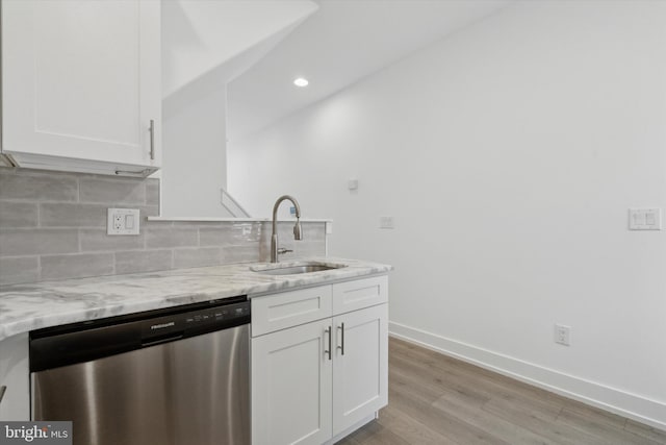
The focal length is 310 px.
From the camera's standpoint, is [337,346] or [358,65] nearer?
[337,346]

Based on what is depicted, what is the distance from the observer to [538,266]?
7.16ft

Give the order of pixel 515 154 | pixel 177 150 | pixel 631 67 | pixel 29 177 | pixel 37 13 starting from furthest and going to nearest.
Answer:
1. pixel 177 150
2. pixel 515 154
3. pixel 631 67
4. pixel 29 177
5. pixel 37 13

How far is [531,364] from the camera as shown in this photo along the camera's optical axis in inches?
86.4

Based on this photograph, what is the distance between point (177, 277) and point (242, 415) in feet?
2.04

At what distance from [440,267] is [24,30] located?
2808 mm

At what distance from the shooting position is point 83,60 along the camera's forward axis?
3.70ft

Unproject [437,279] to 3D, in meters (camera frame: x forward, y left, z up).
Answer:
(2.79, -0.93, -0.51)

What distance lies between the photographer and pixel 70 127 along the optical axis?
3.65ft

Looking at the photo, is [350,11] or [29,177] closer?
[29,177]

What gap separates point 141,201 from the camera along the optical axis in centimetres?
153

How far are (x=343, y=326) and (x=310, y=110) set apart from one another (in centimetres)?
343

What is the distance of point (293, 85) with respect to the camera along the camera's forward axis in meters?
3.73

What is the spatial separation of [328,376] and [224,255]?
0.86 meters

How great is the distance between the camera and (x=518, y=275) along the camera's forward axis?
2.28m

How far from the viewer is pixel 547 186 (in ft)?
7.02

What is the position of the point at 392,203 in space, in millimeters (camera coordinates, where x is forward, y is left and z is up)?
(3170, -602, 189)

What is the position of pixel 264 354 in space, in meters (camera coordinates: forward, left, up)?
(1.26, 0.27, -0.53)

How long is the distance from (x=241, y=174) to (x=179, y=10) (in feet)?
14.2

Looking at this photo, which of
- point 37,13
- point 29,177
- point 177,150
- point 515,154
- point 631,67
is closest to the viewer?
point 37,13

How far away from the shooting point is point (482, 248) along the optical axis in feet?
8.18

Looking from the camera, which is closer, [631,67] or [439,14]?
[631,67]

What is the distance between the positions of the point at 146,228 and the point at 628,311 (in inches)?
106
